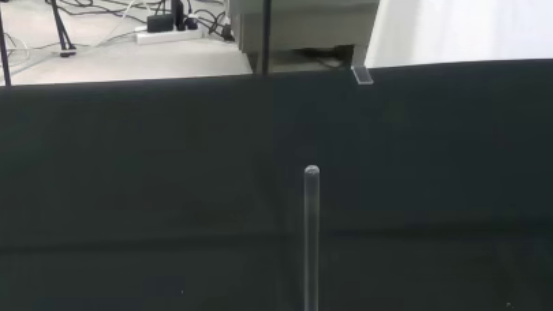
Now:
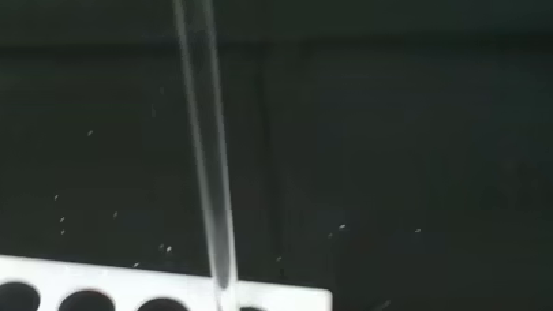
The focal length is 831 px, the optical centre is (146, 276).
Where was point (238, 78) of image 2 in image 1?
[270, 256]
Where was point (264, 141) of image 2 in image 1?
[293, 292]
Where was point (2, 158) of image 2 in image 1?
[128, 309]
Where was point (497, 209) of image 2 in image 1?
out of view
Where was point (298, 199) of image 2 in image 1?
out of view
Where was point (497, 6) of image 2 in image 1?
[426, 208]
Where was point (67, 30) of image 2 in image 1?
[154, 231]
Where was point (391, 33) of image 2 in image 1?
[362, 226]
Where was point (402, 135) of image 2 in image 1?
[379, 286]
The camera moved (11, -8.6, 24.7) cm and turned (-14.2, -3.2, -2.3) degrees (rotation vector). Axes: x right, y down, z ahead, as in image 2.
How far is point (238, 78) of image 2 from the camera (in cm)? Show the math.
Match in image 1: (270, 256)
Lens distortion: small
With the camera's turn undone = (270, 256) rotated by (14.2, 3.2, 2.3) degrees = (329, 49)
Parallax in x = 329 - 238 = 91 px
Pixels from centre = 329 - 146 = 183 px
Depth = (focal length · move right - pixels from centre · move ahead) / parallax = (831 · 11 - 183 · 24.7) / 91 = (9141 - 4520.1) / 91 = 4620.9 / 91 = 50.8 cm
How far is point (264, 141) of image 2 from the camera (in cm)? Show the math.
Match in image 1: (293, 292)
Lens distortion: small
With the camera's turn undone = (293, 292) rotated by (14.2, 3.2, 2.3) degrees = (350, 89)
Parallax in x = 350 - 264 = 86 px
Pixels from centre = 350 - 146 = 204 px
Depth = (focal length · move right - pixels from centre · move ahead) / parallax = (831 · 11 - 204 · 24.7) / 86 = (9141 - 5038.8) / 86 = 4102.2 / 86 = 47.7 cm
